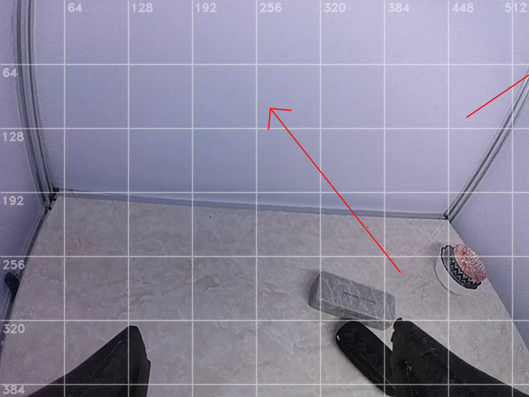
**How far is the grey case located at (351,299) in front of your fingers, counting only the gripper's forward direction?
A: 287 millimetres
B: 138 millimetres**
A

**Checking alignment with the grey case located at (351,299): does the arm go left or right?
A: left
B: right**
B

